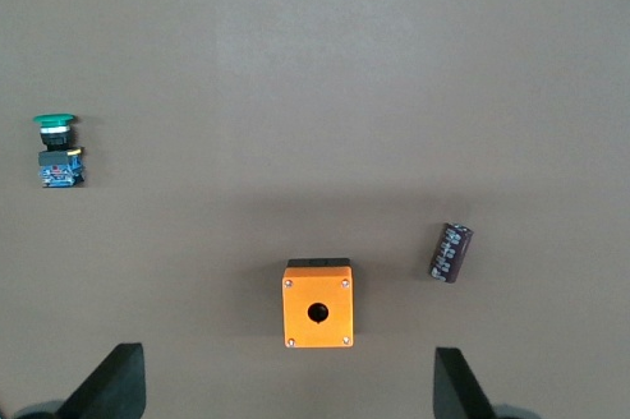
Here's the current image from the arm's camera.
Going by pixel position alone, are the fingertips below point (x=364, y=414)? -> no
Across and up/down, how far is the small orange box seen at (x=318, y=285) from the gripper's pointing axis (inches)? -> right: 0.2; down: 3.5
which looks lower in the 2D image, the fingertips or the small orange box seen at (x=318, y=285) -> the fingertips
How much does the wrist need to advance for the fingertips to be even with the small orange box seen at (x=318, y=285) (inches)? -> 13.3
